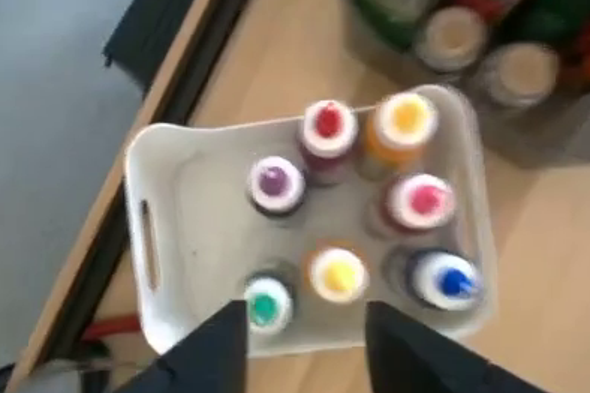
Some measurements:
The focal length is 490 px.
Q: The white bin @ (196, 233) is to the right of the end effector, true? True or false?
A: false
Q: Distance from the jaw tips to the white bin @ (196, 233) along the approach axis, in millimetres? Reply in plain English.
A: The remaining forward travel before the fingers are even with the white bin @ (196, 233) is 232 millimetres.
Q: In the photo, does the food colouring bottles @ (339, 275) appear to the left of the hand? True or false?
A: false
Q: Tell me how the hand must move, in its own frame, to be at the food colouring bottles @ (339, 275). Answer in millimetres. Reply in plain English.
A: In the tool frame, the offset from the fingertips to the food colouring bottles @ (339, 275) is 28 millimetres right, 43 millimetres down and 121 millimetres forward.
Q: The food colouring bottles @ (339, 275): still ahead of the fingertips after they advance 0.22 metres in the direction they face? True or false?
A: false
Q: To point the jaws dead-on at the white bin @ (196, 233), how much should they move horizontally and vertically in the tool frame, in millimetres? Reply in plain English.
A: Aligning the claw with the white bin @ (196, 233) in the gripper's own frame takes 57 millimetres left and 61 millimetres down.
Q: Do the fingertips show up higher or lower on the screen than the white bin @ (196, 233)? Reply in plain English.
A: The fingertips are lower in the picture.
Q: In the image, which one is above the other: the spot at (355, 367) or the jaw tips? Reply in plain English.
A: The jaw tips appear above the spot at (355, 367) in the image.
